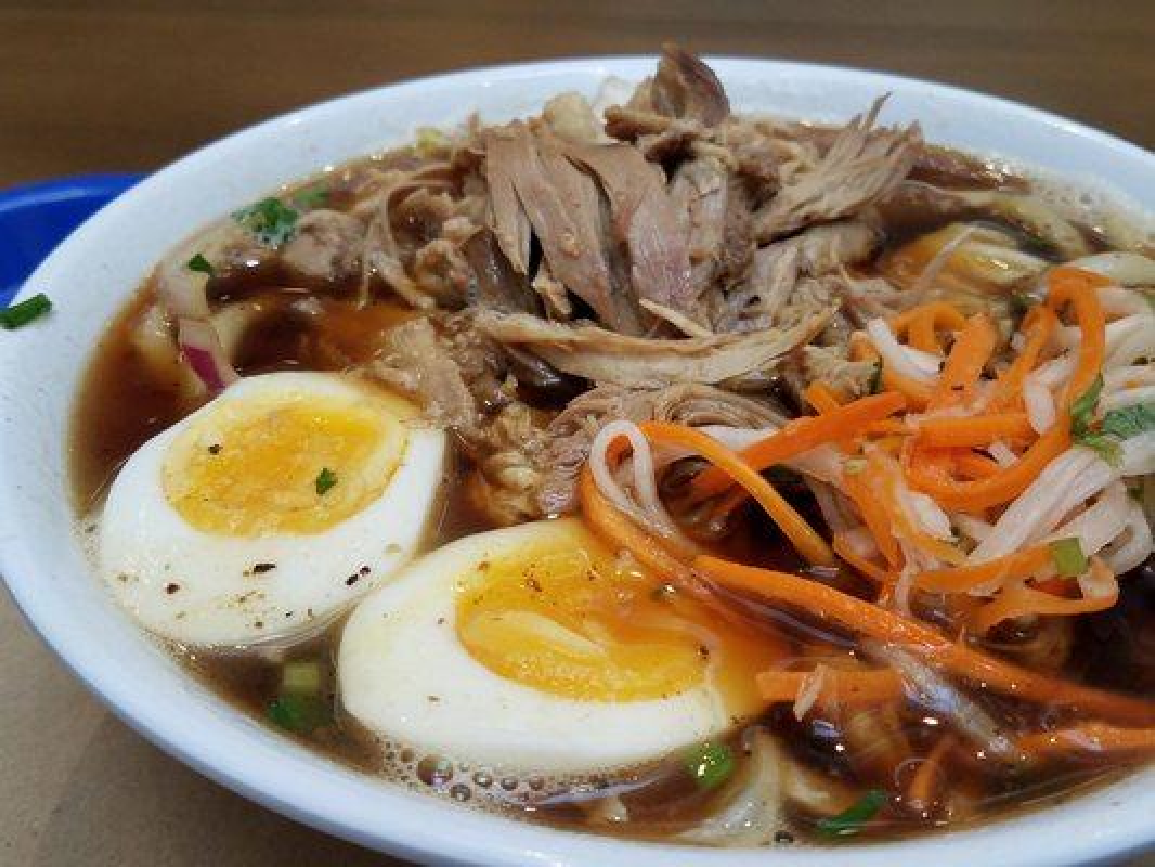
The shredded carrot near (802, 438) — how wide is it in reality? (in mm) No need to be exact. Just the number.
4
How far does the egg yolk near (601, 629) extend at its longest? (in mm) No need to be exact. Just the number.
41
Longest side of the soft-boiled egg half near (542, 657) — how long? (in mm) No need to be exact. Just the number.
53
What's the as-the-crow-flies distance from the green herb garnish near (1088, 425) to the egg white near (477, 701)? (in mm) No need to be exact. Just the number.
84
